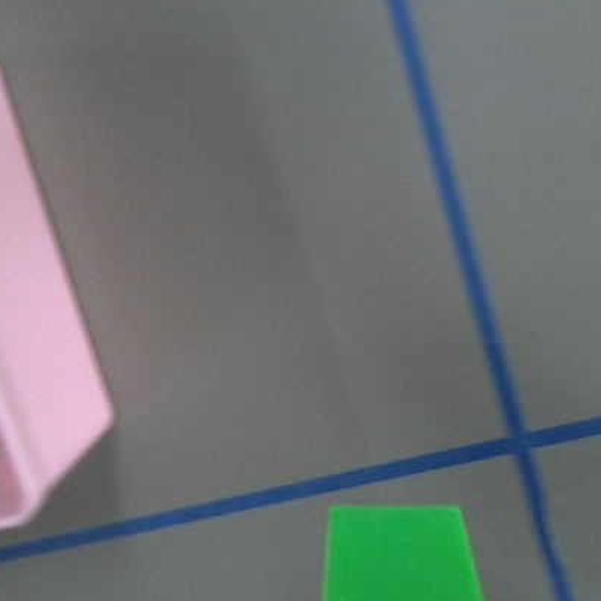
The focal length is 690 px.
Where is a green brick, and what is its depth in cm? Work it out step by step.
Pixel: (401, 582)
Edges: (325, 580), (477, 580)
Size in the image = 477 - 325 = 152 px
Physical size ≈ 3.1 cm
Distance = focal length · physical size / size in the image = 690 · 3.1 / 152 = 14.1 cm
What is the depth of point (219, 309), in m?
0.388
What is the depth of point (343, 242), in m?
0.372
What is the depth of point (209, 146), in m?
0.375
